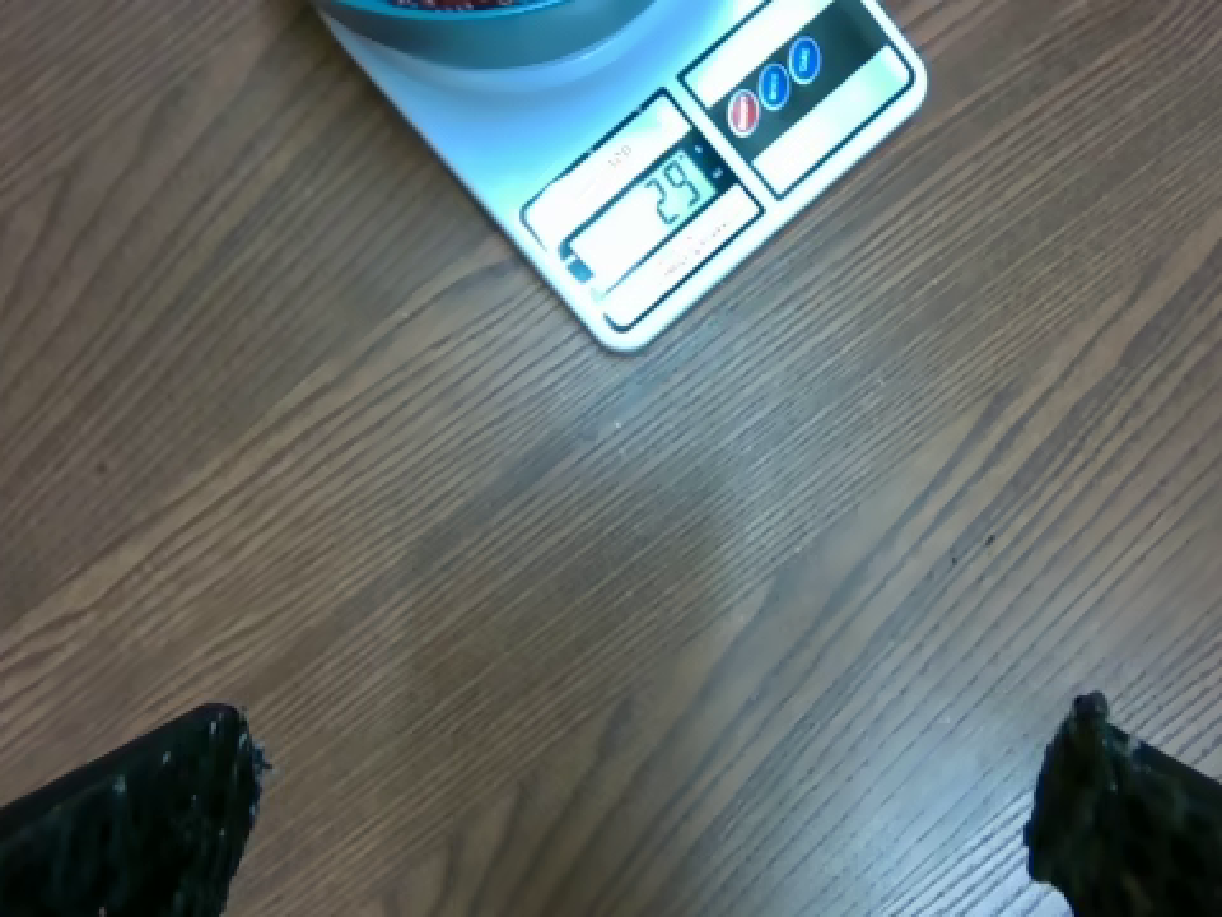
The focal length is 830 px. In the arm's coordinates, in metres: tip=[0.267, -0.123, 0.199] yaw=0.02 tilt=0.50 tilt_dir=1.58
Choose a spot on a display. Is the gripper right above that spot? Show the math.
Display: pixel (675, 189)
Going straight down, the gripper lands at: (656, 579)
Offset right in the picture: about 0.006 m
Offset up in the picture: about 0.137 m
Picture right, in the arm's axes = (cos(yaw), sin(yaw)) = (cos(0.02), sin(0.02)) = (1.000, 0.020)
Picture up, in the arm's axes = (-sin(yaw), cos(yaw)) = (-0.020, 1.000)
Move = offset right * picture right + offset up * picture up = 0.006 * (1.000, 0.020) + 0.137 * (-0.020, 1.000) = (0.003, 0.137) m
Target = tip + move = (0.267, -0.123) + (0.003, 0.137) = (0.270, 0.014) m
Distance to move = sqrt(0.003^2 + 0.137^2) = 0.137 m
Lined up (within 0.02 m)? 0.137 >= 0.02, so no
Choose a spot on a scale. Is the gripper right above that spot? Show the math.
Scale: pixel (642, 151)
Going straight down, the gripper lands at: (656, 579)
Offset right in the picture: about -0.006 m
Offset up in the picture: about 0.149 m
Picture right, in the arm's axes = (cos(yaw), sin(yaw)) = (cos(0.02), sin(0.02)) = (1.000, 0.020)
Picture up, in the arm's axes = (-sin(yaw), cos(yaw)) = (-0.020, 1.000)
Move = offset right * picture right + offset up * picture up = -0.006 * (1.000, 0.020) + 0.149 * (-0.020, 1.000) = (-0.009, 0.149) m
Target = tip + move = (0.267, -0.123) + (-0.009, 0.149) = (0.258, 0.026) m
Distance to move = sqrt((-0.009)^2 + 0.149^2) = 0.149 m
Lined up (within 0.02 m)? 0.149 >= 0.02, so no
